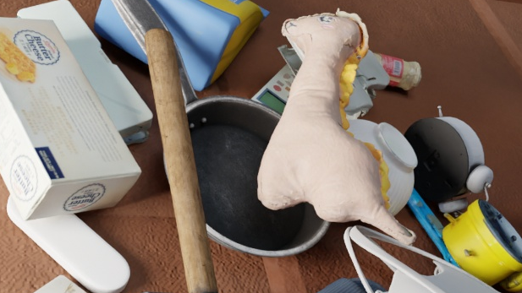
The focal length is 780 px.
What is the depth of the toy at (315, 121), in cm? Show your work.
Opposite edges: (351, 13), (406, 245)
Actual size ≈ 24.3 cm
Apparent size = √((406 − 351)² + (245 − 13)²) = 238 px
Distance from the camera = focal length × actual size / apparent size = 780 × 24.3 / 238 = 79.6 cm
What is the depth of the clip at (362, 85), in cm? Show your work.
Opposite edges: (282, 45), (367, 112)
Actual size ≈ 12.9 cm
Apparent size = √((367 − 282)² + (112 − 45)²) = 108 px
Distance from the camera = focal length × actual size / apparent size = 780 × 12.9 / 108 = 93.2 cm
